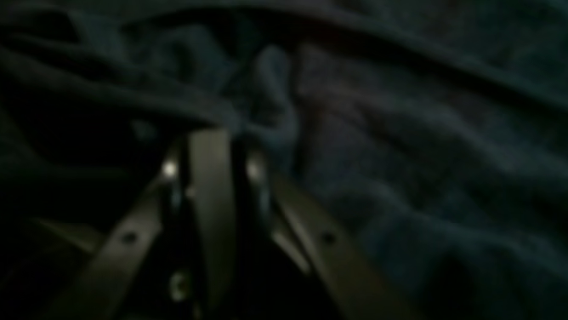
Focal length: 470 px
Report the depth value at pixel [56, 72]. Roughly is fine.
approx. 7 in
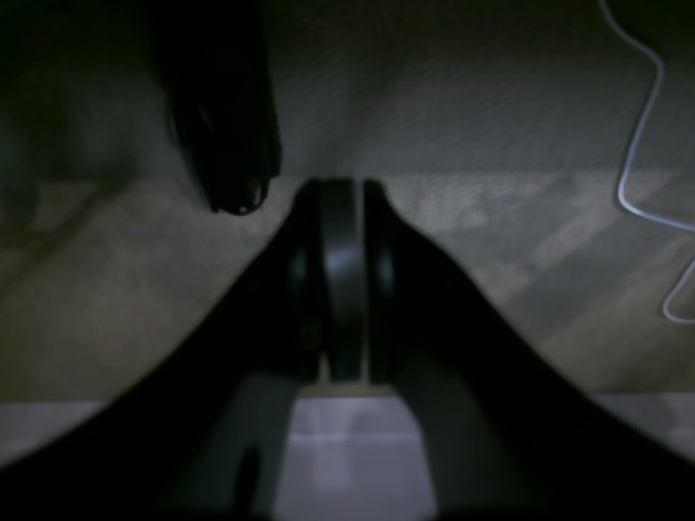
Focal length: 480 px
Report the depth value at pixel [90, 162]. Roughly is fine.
approx. 27 in
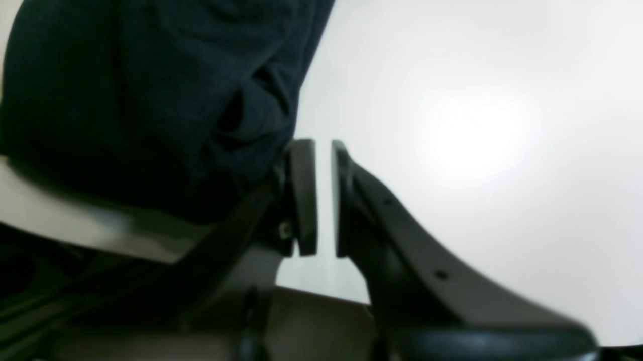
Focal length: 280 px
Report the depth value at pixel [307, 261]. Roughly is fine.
approx. 7 in
